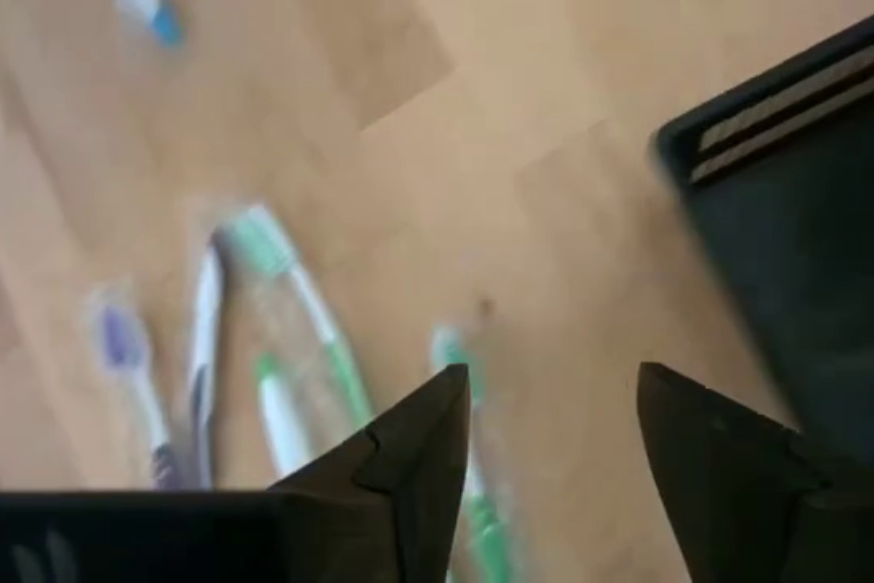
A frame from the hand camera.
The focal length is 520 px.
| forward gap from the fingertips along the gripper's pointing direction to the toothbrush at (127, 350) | 106 millimeters |
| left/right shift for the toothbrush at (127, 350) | left: 174 millimeters |
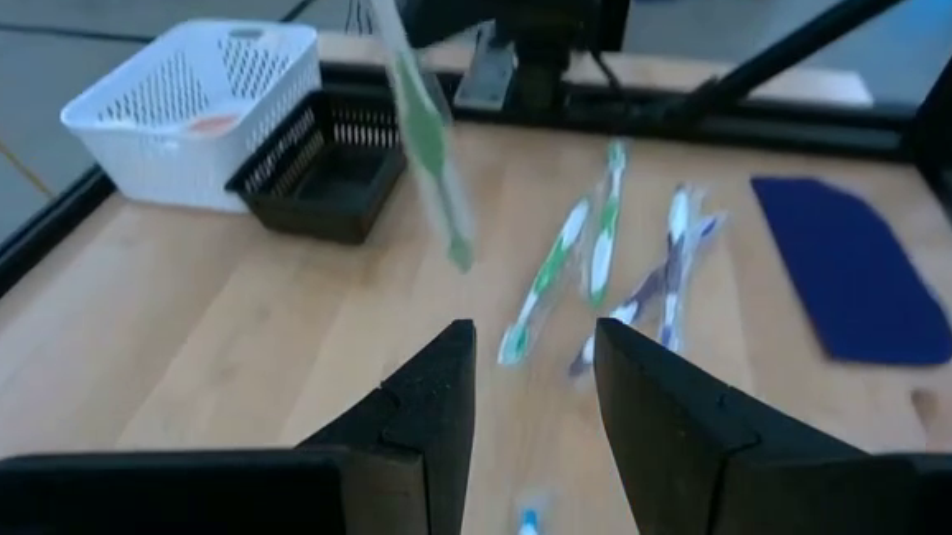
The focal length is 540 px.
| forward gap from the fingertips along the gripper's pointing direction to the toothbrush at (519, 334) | 221 millimeters |
